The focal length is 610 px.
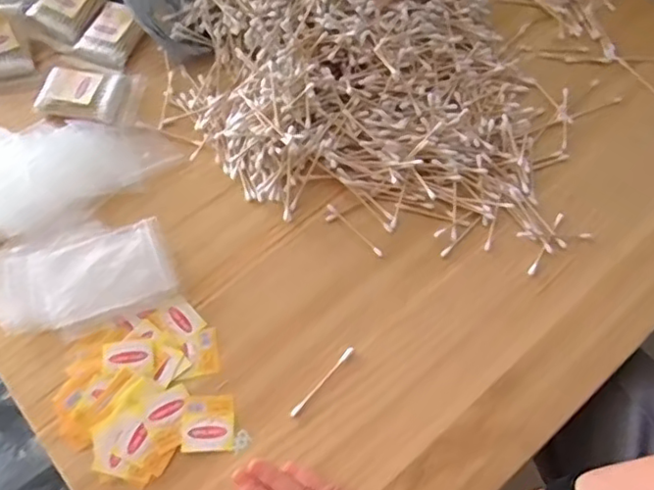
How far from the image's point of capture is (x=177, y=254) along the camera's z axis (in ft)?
1.74

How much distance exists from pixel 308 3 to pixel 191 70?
132 mm

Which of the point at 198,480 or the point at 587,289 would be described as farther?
the point at 587,289

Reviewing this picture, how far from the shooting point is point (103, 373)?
47.9 centimetres

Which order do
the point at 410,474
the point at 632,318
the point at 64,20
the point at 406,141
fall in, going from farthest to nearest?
the point at 64,20, the point at 406,141, the point at 632,318, the point at 410,474

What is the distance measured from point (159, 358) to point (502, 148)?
35.3 cm

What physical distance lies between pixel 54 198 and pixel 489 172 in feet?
1.23

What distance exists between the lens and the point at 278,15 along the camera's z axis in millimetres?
578

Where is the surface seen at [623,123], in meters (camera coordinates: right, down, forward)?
(0.278, -0.114, 0.565)

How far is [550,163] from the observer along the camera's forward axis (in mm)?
552

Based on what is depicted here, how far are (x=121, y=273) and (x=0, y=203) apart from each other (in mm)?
116

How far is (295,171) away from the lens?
21.87 inches

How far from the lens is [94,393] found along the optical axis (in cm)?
47.1

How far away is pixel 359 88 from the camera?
572 mm

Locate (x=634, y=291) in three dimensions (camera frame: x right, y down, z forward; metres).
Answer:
(0.260, 0.039, 0.508)

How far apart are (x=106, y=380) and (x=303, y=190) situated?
0.741 ft

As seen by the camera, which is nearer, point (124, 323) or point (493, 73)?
point (124, 323)

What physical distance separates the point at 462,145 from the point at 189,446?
1.123 ft

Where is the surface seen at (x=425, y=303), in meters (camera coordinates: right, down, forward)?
(0.083, 0.049, 0.515)

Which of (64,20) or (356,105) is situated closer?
(356,105)

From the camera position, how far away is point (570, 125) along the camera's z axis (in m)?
0.56

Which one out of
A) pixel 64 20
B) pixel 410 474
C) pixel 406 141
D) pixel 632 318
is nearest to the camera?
pixel 410 474

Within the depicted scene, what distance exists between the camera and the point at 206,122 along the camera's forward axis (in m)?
0.58
